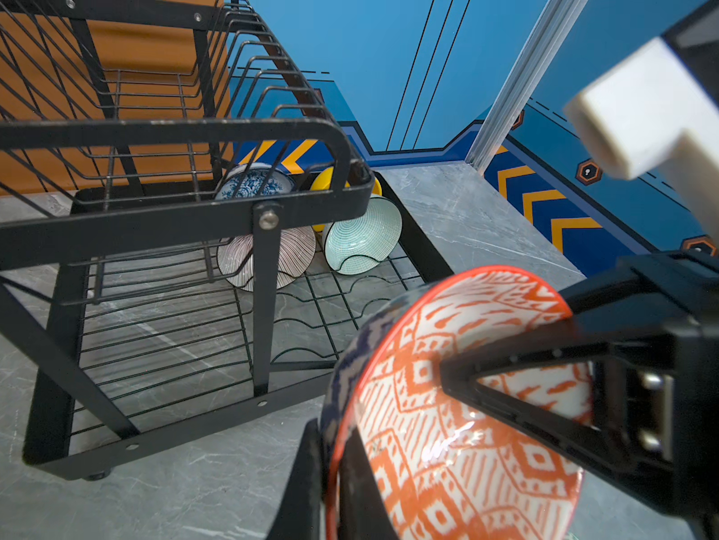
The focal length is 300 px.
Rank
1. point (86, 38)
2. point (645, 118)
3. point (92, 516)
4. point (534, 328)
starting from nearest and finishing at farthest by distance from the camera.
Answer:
point (645, 118) < point (534, 328) < point (92, 516) < point (86, 38)

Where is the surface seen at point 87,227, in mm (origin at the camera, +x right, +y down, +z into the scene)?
(-91, -13, 92)

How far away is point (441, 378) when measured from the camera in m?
0.150

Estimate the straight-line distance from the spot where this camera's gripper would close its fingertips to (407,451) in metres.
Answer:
0.059

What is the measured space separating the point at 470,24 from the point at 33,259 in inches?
26.56

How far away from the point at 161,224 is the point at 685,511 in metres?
0.196

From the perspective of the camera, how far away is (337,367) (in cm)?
9.7

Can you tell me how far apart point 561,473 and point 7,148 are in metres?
0.221

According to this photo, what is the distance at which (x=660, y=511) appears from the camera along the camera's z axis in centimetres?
11.2

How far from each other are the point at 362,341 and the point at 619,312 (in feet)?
0.312

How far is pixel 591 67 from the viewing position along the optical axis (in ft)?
1.892

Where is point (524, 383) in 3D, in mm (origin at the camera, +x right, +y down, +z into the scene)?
(72, 47, 143)

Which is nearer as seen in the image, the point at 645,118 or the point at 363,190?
the point at 645,118

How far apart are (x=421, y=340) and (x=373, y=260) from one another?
304mm

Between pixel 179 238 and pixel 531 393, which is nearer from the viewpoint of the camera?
pixel 179 238

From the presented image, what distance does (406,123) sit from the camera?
63.3 centimetres

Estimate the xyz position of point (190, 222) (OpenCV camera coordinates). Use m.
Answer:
(-0.064, -0.017, 0.108)

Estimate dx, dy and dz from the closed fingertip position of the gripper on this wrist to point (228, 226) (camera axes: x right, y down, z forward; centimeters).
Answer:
(-4.3, -6.6, 2.2)

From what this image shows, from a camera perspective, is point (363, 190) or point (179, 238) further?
point (363, 190)

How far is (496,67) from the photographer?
0.636 meters

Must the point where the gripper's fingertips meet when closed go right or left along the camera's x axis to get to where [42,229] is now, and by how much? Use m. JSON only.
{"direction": "left", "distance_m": 0.091}

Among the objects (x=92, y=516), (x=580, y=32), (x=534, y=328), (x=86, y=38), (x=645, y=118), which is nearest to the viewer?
(x=645, y=118)

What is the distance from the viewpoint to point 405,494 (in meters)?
0.131

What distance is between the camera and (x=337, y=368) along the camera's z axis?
0.096 metres

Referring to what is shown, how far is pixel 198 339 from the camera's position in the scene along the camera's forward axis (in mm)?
320

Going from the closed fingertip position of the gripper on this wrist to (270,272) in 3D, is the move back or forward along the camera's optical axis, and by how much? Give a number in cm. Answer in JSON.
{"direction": "forward", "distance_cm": 5.0}

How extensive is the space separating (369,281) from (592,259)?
478 mm
